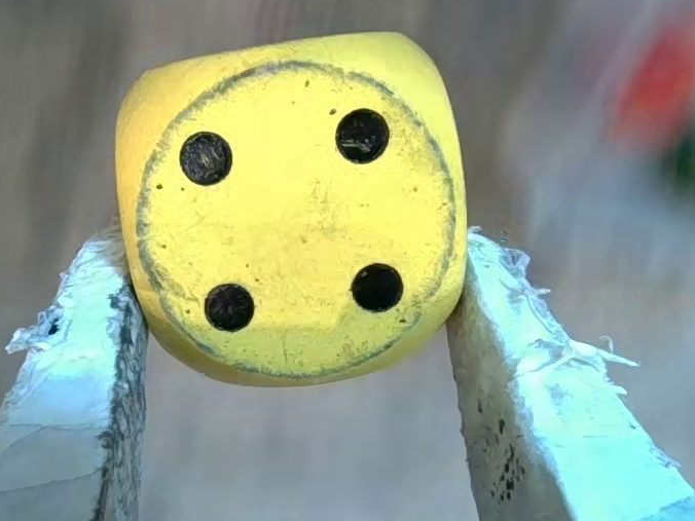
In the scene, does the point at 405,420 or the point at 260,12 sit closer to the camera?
the point at 260,12

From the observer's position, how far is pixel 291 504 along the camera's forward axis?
23.45 inches

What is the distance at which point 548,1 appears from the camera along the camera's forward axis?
37.9 cm

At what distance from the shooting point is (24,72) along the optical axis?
320 millimetres

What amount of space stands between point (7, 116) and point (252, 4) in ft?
0.463

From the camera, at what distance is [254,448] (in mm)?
537

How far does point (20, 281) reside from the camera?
1.275 ft

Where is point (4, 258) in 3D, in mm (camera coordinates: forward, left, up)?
(376, 208, 2)

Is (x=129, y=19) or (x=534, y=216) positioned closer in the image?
(x=129, y=19)

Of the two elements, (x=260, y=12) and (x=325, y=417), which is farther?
(x=325, y=417)

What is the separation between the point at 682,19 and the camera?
407mm

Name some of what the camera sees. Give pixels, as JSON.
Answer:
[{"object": "yellow die", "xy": [288, 210]}]

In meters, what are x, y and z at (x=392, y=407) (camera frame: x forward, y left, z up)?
(0.549, -0.034, -0.120)

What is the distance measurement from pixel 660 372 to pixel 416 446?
21.9cm

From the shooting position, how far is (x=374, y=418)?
21.76 inches

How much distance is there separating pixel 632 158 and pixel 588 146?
0.036m

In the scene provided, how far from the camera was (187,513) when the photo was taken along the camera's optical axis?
1.861 feet

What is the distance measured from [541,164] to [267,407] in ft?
0.856
